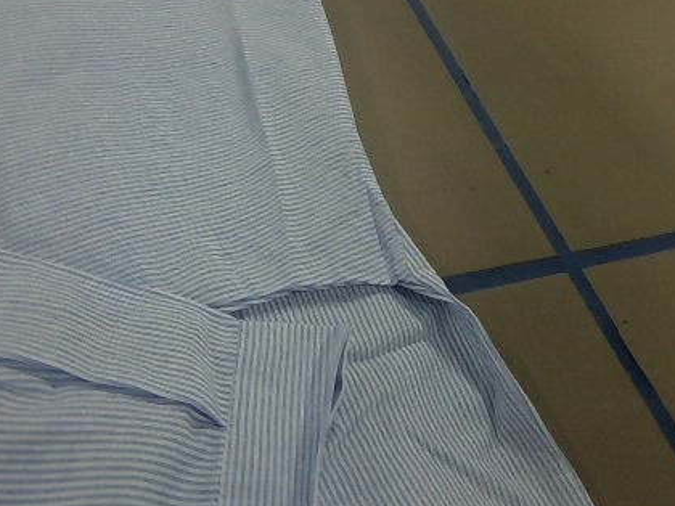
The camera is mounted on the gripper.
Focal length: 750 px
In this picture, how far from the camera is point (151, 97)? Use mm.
347
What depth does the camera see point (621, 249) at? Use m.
0.390
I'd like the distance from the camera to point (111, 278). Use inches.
11.3
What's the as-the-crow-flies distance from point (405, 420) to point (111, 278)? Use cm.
12.3
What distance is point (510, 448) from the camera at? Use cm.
29.6
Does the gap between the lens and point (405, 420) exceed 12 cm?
yes
